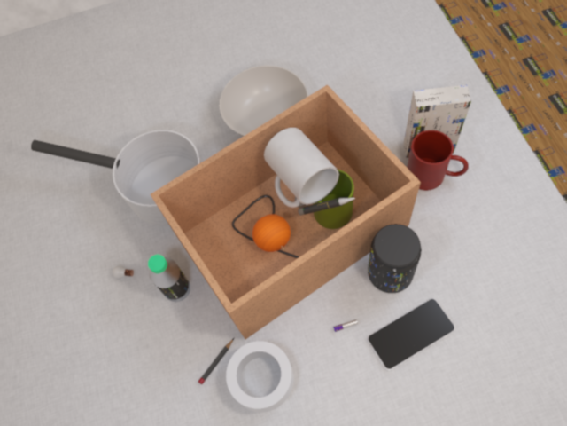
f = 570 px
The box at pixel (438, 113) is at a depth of 1.027 metres.
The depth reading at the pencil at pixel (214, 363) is 1.000 metres.
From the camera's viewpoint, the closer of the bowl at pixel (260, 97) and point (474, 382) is point (474, 382).
